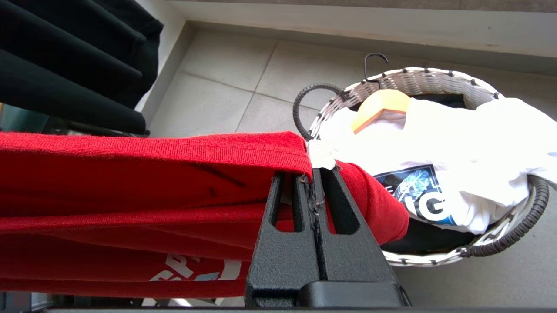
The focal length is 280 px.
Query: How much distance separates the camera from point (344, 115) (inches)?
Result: It's about 24.3 in away.
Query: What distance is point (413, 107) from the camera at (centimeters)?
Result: The depth is 51.2 cm.
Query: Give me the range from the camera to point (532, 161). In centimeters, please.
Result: It's roughly 38.0 cm from the lens.
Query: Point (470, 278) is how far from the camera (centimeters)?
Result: Estimated at 68.7 cm.
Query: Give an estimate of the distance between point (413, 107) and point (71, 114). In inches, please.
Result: roughly 25.2 in
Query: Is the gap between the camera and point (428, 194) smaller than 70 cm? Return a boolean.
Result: True
